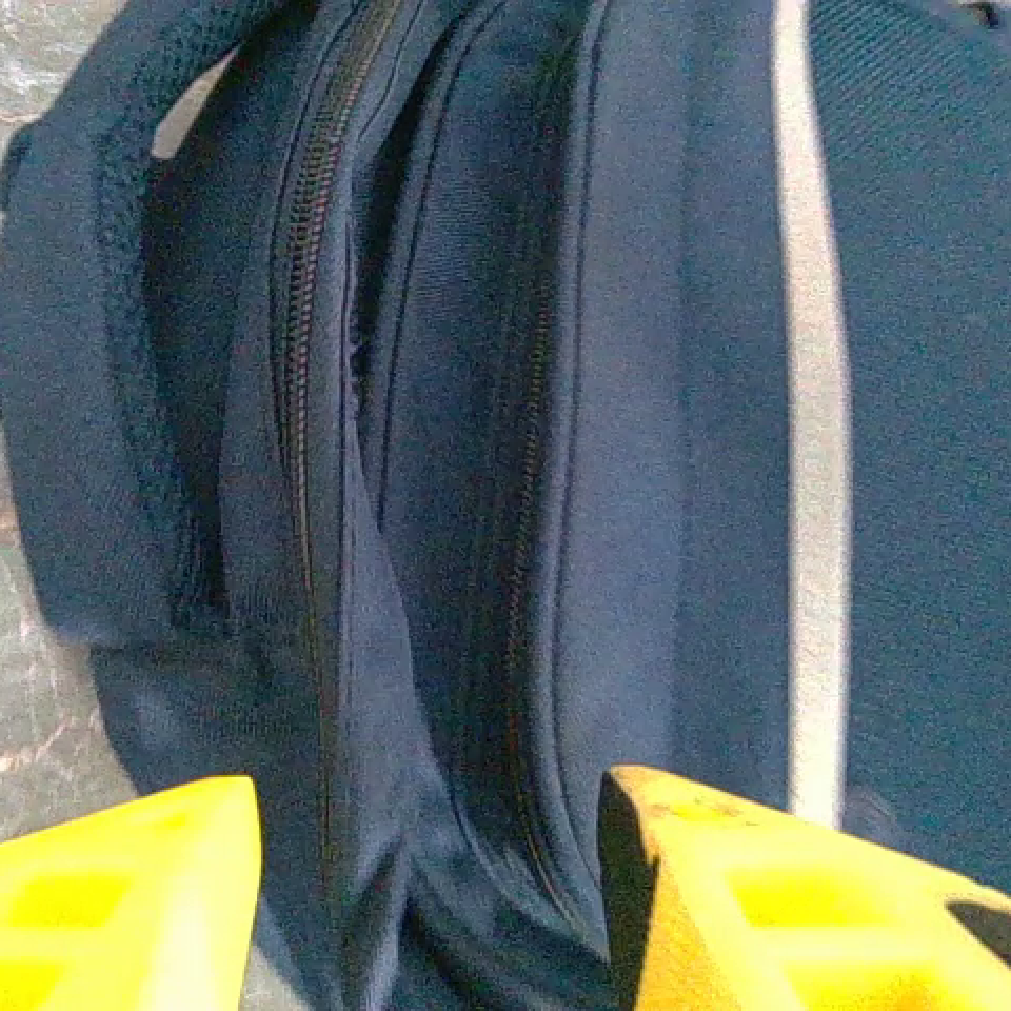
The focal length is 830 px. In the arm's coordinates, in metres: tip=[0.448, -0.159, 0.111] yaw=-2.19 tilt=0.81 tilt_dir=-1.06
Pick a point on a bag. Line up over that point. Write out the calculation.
Bag: at (563, 390)
Where the gripper would land: (348, 796)
Error right in the image ~ 0.037 m
Error up in the image ~ 0.066 m
Image right, in the arm's axes = (cos(yaw), sin(yaw)) = (cos(-2.19), sin(-2.19)) = (-0.580, -0.814)
Image up, in the arm's axes = (-sin(yaw), cos(yaw)) = (0.814, -0.580)
Move = error right * image right + error up * image up = 0.037 * (-0.580, -0.814) + 0.066 * (0.814, -0.580) = (0.032, -0.068) m
Goal = tip + move = (0.448, -0.159) + (0.032, -0.068) = (0.480, -0.227) m
Length of the move = sqrt(0.032**2 + (-0.068)**2) = 0.075 m
Lined up before the move (within 0.02 m)? 0.075 >= 0.02, so no
